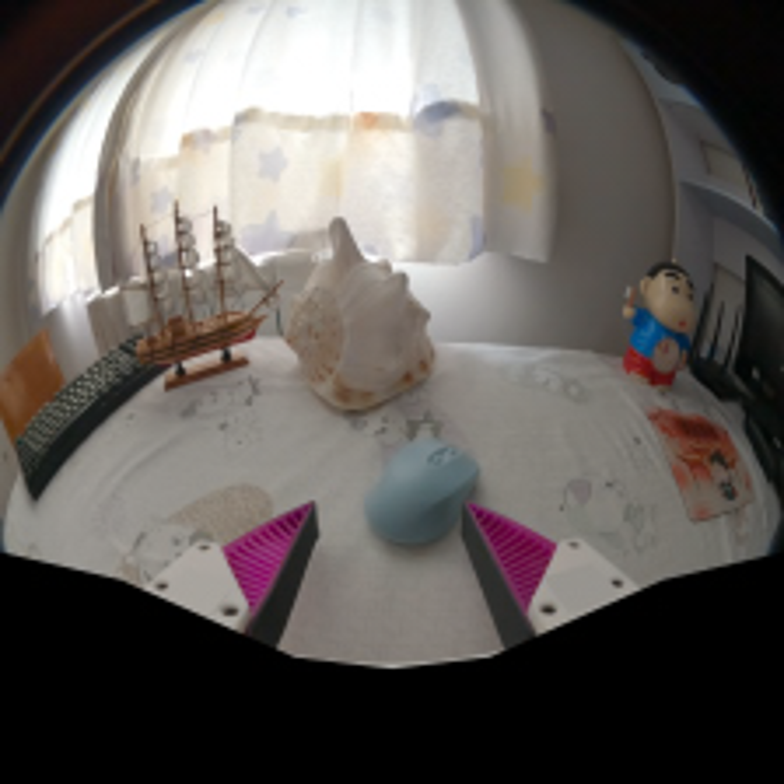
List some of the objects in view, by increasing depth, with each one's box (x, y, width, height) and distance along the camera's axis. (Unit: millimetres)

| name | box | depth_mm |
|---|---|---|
| blue computer mouse | [364, 438, 116, 108] | 193 |
| white conch shell | [284, 217, 150, 193] | 292 |
| wooden model ship | [136, 206, 144, 182] | 332 |

